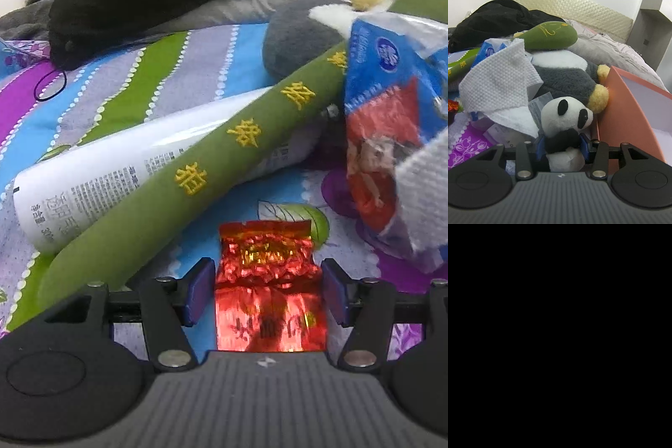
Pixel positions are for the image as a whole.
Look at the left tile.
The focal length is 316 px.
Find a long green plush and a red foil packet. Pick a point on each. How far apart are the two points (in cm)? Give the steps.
Long green plush: pixel (201, 163), depth ≈ 15.5 cm
Red foil packet: pixel (269, 264), depth ≈ 16.1 cm
Offset across the image ≈ 6.2 cm
Depth offset = 16.1 - 15.5 = 0.6 cm
Distance = sqrt(offset across the image^2 + depth offset^2) = sqrt(6.2^2 + 0.6^2) = 6.2 cm
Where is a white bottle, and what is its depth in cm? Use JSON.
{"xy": [109, 180], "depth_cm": 16.0}
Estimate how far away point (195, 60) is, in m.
0.33
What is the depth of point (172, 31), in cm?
37.8
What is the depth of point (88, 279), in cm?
13.9
